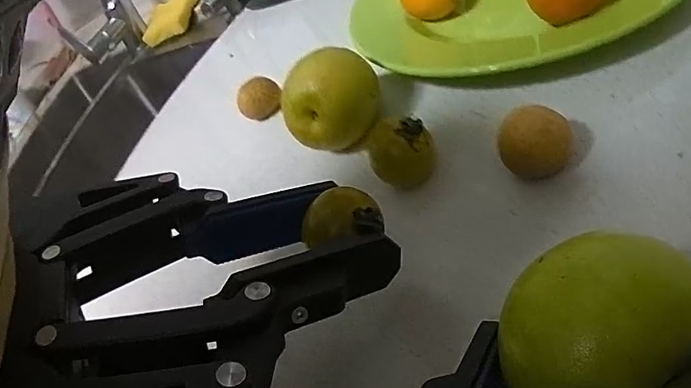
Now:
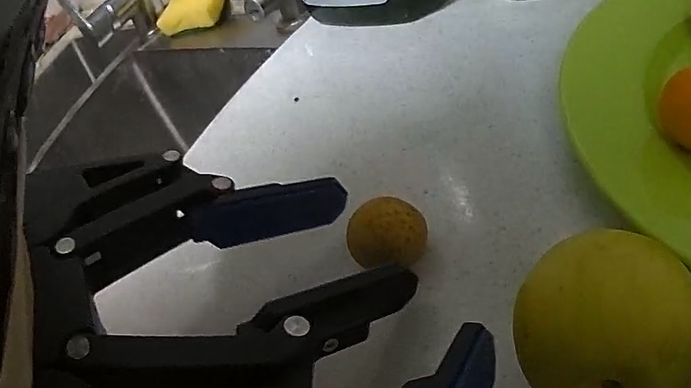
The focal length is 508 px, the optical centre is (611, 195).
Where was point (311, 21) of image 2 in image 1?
[245, 10]
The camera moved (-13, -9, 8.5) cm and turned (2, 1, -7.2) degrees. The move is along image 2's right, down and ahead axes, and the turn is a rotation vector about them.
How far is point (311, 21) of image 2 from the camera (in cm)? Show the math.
In image 1: (245, 10)
Lens distortion: too large to triangulate
Depth ~ 28.9 cm
